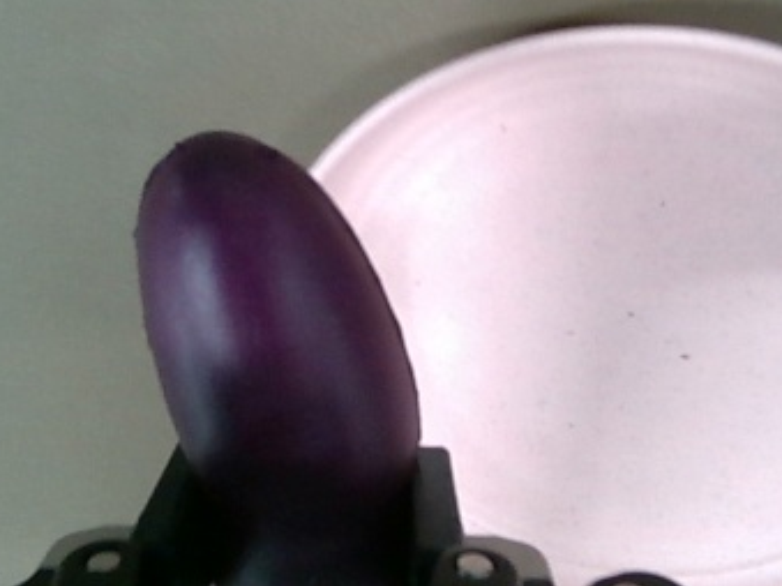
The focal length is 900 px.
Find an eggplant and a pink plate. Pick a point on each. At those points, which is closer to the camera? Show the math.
Eggplant: at (271, 321), depth ≈ 12.5 cm
Pink plate: at (737, 326), depth ≈ 23.0 cm
Comparison: 12.5 < 23.0
Answer: eggplant
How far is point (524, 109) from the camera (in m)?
0.22
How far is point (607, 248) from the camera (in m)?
0.23
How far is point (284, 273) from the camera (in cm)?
12.5
